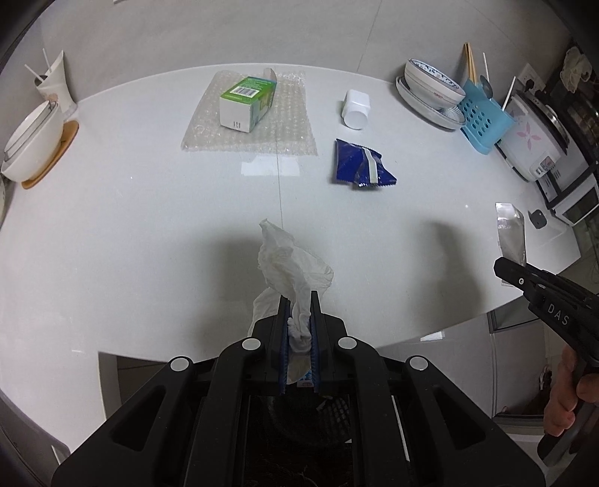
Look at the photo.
deeper object, the bubble wrap sheet at pixel (288,127) vs the crumpled white tissue at pixel (288,262): bubble wrap sheet
depth of the white table at pixel (112,231) (mm): 198
farther of the surface at (322,67) and the surface at (142,133): surface at (322,67)
the surface at (300,351) camera distance (mm): 101
camera-to-surface at (338,192) distance (mm): 258
farther target (the surface at (209,305), the surface at (143,85)): surface at (143,85)
